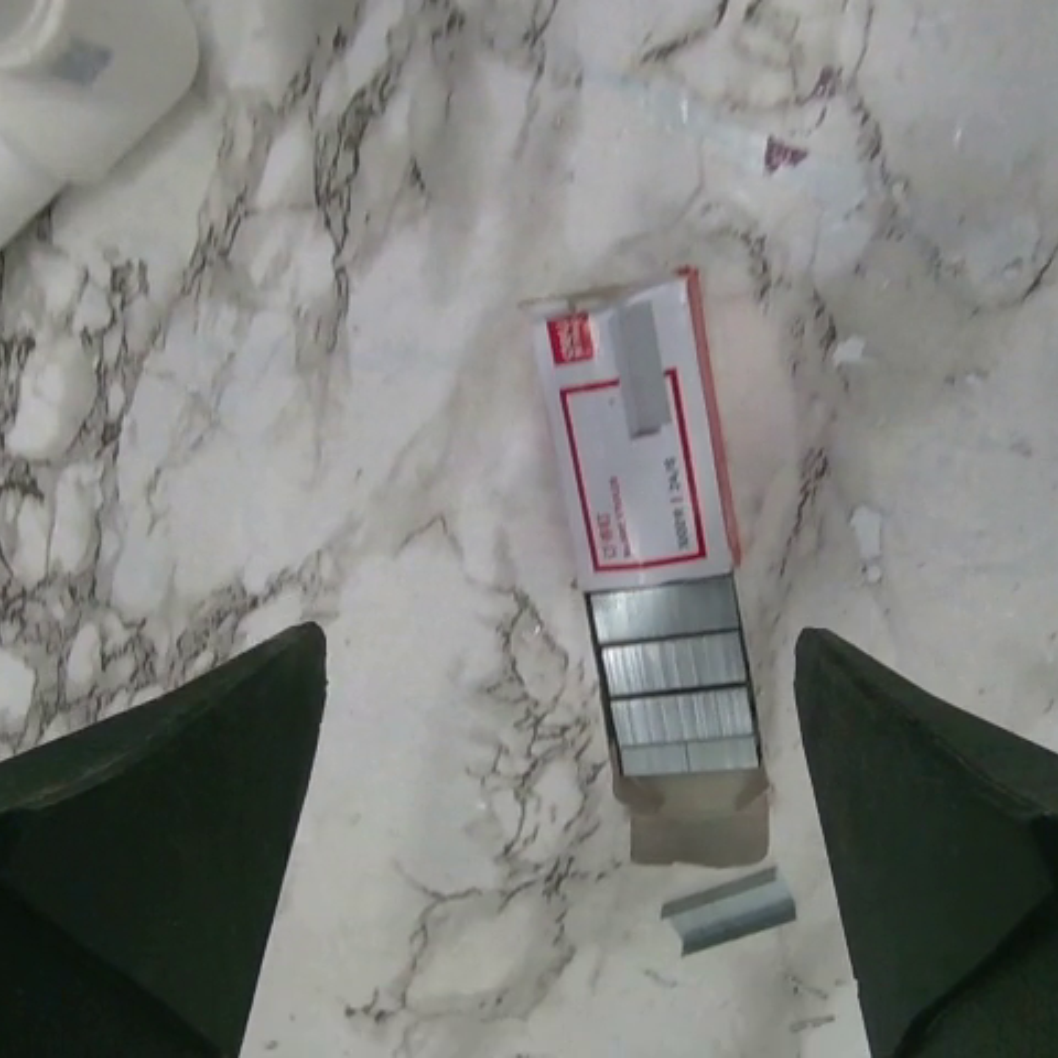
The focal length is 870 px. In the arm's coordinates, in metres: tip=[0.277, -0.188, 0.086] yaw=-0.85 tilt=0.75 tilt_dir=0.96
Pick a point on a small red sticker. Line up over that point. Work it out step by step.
Small red sticker: at (574, 347)
Where the gripper would land: (617, 588)
Error right in the picture: about -0.008 m
Error up in the picture: about 0.055 m
Picture right, in the arm's axes = (cos(yaw), sin(yaw)) = (cos(-0.85), sin(-0.85)) = (0.660, -0.751)
Picture up, in the arm's axes = (-sin(yaw), cos(yaw)) = (0.751, 0.660)
Move = error right * picture right + error up * picture up = -0.008 * (0.660, -0.751) + 0.055 * (0.751, 0.660) = (0.036, 0.042) m
Target = tip + move = (0.277, -0.188) + (0.036, 0.042) = (0.313, -0.146) m
Distance to move = sqrt(0.036^2 + 0.042^2) = 0.055 m
Lined up before the move (within 0.02 m)? 0.055 >= 0.02, so no
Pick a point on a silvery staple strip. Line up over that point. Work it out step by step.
Silvery staple strip: at (750, 904)
Where the gripper would land: (617, 588)
Error right in the picture: about 0.032 m
Error up in the picture: about -0.089 m
Picture right, in the arm's axes = (cos(yaw), sin(yaw)) = (cos(-0.85), sin(-0.85)) = (0.660, -0.751)
Picture up, in the arm's axes = (-sin(yaw), cos(yaw)) = (0.751, 0.660)
Move = error right * picture right + error up * picture up = 0.032 * (0.660, -0.751) + (-0.089) * (0.751, 0.660) = (-0.046, -0.083) m
Target = tip + move = (0.277, -0.188) + (-0.046, -0.083) = (0.231, -0.271) m
Distance to move = sqrt((-0.046)^2 + (-0.083)^2) = 0.095 m
Lined up before the move (within 0.02 m)? 0.095 >= 0.02, so no
